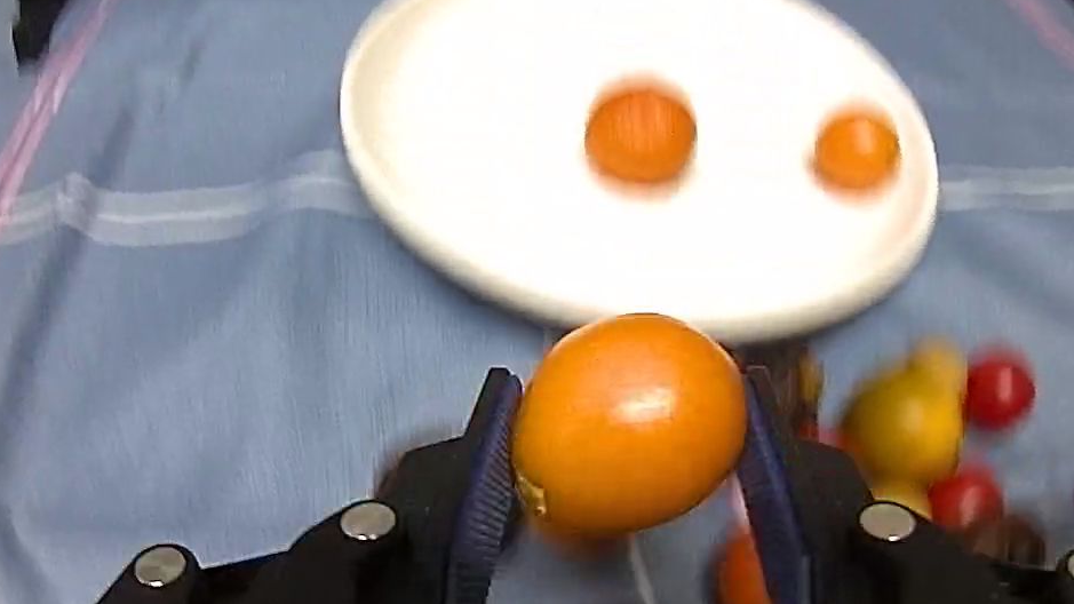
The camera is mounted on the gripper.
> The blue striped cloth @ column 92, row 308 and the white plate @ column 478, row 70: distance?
Around 20.3 cm.
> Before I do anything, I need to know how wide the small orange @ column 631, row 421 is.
Around 3.6 cm.
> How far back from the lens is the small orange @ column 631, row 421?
Around 9.6 cm.
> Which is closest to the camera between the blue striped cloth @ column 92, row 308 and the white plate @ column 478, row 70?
The blue striped cloth.
